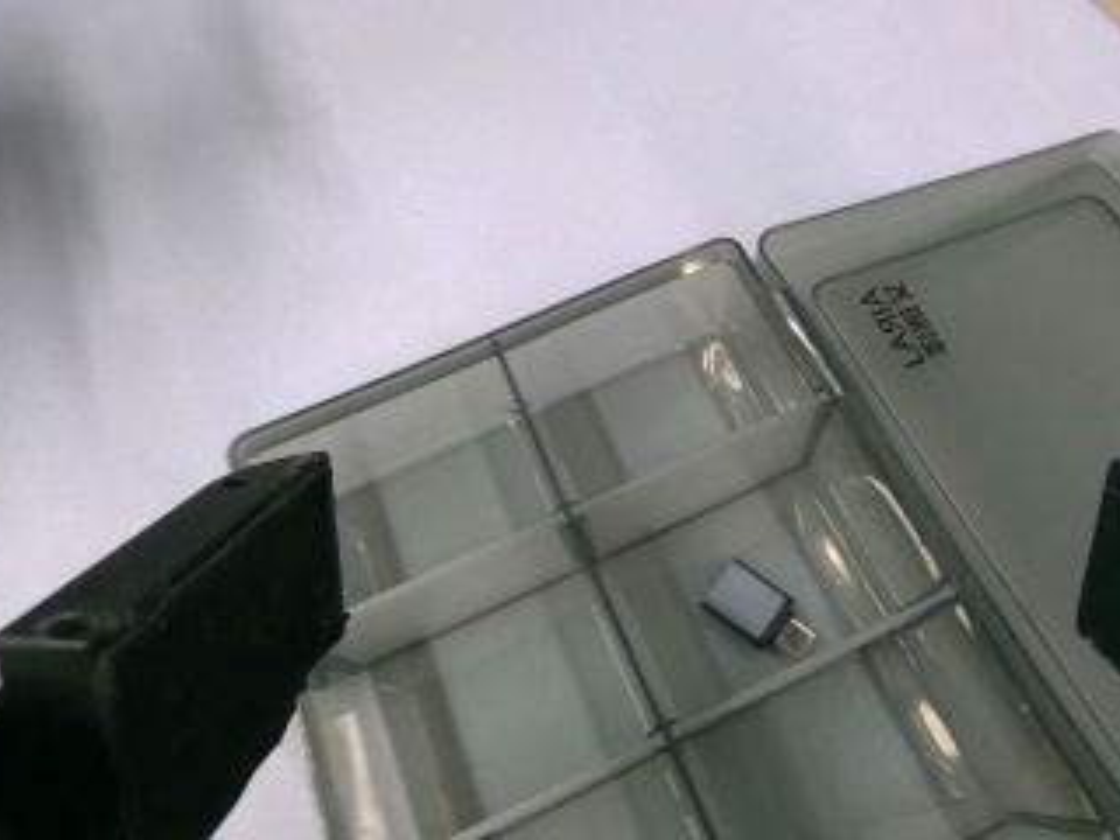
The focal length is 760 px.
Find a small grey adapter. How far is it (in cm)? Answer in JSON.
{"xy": [750, 610], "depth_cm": 18.5}
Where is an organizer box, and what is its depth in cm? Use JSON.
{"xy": [1048, 435], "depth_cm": 20.3}
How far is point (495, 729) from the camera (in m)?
0.183
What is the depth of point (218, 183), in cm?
25.9
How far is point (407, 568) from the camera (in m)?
0.200
